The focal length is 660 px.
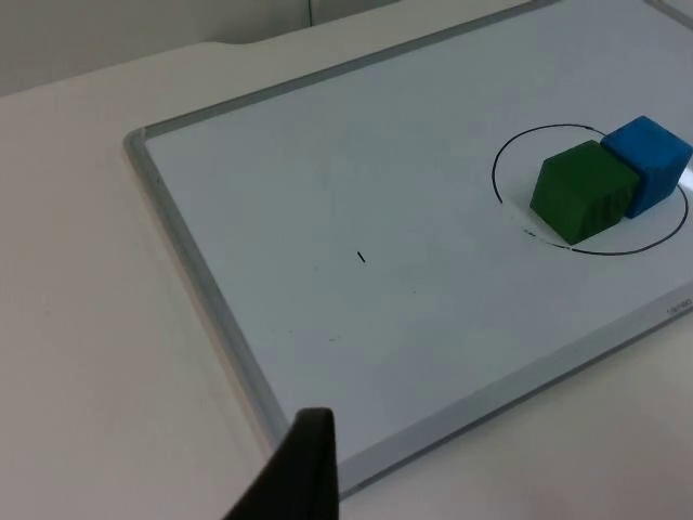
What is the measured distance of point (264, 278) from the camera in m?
0.498

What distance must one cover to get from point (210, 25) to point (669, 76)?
0.473 metres

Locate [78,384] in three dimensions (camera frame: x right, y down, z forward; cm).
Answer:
(-18.1, 7.5, 44.6)

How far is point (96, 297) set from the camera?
1.622 feet

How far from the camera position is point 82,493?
397 mm

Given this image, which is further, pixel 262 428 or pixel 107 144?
pixel 107 144

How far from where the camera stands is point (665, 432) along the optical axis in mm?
411

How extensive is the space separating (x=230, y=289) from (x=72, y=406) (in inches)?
5.16

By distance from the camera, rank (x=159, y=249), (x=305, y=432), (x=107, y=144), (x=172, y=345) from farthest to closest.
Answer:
(x=107, y=144)
(x=159, y=249)
(x=172, y=345)
(x=305, y=432)

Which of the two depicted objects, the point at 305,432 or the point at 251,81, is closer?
the point at 305,432

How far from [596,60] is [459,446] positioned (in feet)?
1.468

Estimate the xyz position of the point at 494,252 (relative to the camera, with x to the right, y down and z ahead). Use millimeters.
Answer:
(109, -15, 507)

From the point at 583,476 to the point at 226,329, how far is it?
25.0 cm

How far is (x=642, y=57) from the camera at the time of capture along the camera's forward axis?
669mm

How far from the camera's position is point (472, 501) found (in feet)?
1.270

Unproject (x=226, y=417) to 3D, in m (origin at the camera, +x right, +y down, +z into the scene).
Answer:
(-0.079, 0.093, 0.426)

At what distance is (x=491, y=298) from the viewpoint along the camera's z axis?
1.570ft

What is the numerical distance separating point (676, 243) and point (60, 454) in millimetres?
456

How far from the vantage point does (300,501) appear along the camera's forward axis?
0.086m

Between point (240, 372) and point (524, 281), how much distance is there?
21.4cm

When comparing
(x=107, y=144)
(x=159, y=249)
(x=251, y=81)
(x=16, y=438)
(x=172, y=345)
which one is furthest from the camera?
(x=251, y=81)

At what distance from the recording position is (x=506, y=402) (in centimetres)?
42.6
